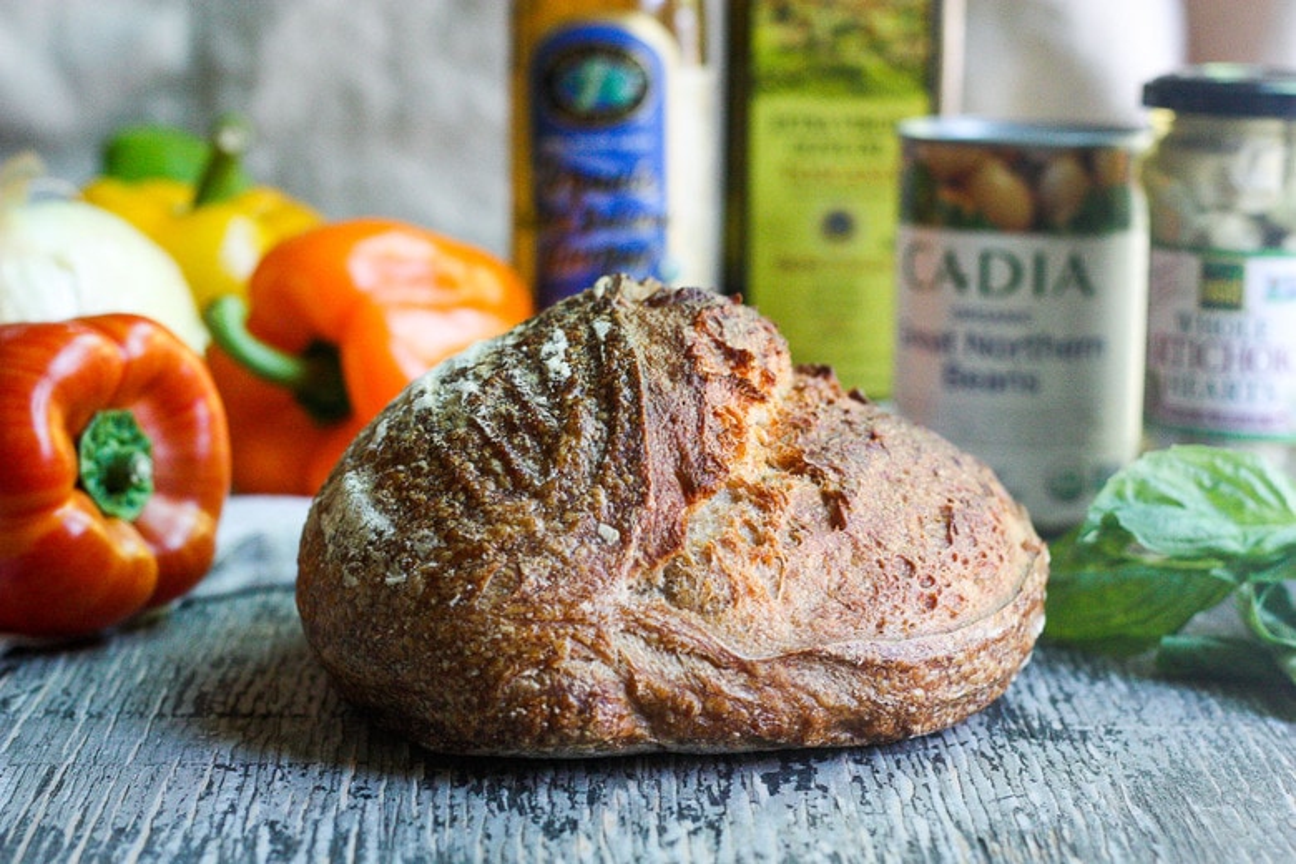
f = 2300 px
[INFO] length (the metal can at 1024,299): 114 mm
[INFO] the bell pepper stem at 281,364 width (real): 19 mm
[INFO] estimated width of the metal can at 1024,299: 69 mm
[INFO] the blue bottle label at 597,158 compared to the metal can at 1024,299, nearer: The metal can
